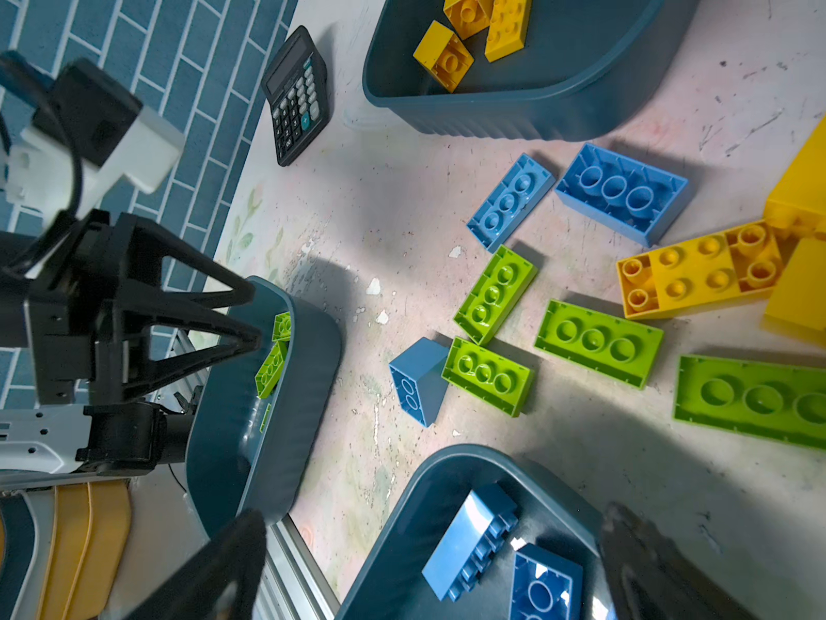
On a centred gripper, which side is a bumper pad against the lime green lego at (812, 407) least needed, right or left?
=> Left
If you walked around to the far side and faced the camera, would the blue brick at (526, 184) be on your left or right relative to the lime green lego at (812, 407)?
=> Right
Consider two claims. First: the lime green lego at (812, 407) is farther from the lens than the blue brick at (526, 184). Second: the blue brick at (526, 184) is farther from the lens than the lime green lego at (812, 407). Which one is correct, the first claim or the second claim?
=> The second claim
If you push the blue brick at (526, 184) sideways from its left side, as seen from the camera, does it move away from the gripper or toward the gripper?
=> Away from the gripper
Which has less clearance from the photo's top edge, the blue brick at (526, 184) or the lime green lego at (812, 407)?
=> The blue brick
